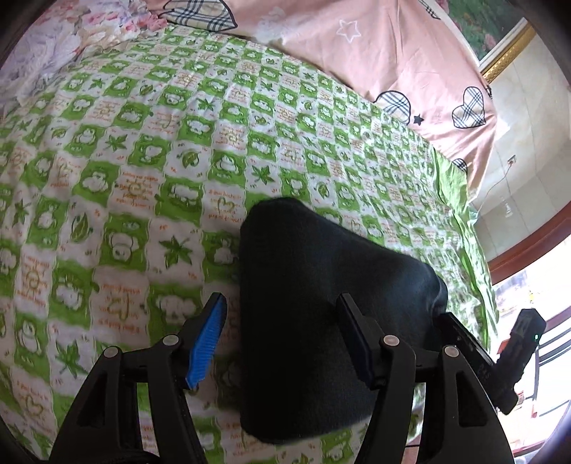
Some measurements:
(1) ok so the black pants at (321,306) and the green-and-white checked sheet at (142,150), which one is further away from the camera in this shot
Solution: green-and-white checked sheet
(2) distance camera point (213,107)
(Unit: inches)
Solution: 9.1
(3) Say which is nearer to the lens: point (127,226) or point (298,116).
Solution: point (127,226)
(4) How far into the scene is point (169,302), counting from the camera, in inches?
Solution: 5.2
(5) Based on this photo, what's the distance between point (384,295) and the green-and-white checked sheet at (142,150), in inches?
Solution: 9.8
(6) Can you tell how much farther the camera is from point (384,295) than from point (149,321), in inches?
Solution: 1.4
